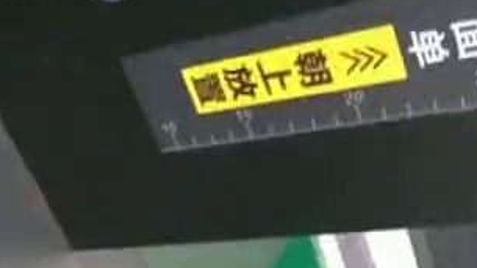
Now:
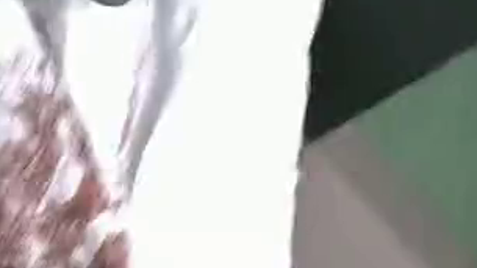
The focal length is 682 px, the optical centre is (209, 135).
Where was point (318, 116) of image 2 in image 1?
[101, 228]
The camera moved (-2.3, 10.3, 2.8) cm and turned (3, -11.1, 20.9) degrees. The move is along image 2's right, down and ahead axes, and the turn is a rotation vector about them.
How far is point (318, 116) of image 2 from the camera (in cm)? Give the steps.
In image 1: (101, 228)
Lens distortion: small
Without the rotation = (101, 228) rotated by (-3, 11.1, -20.9) degrees = (278, 272)
Disparity in y = 272 − 116 = 156 px
Pixels from centre = 272 − 135 = 137 px
Depth = (focal length × move down − pixels from centre × move ahead) ÷ disparity = (682 × 10.3 − 137 × 2.8) ÷ 156 = (7024.6 − 383.6) ÷ 156 = 6641 ÷ 156 = 42.6 cm
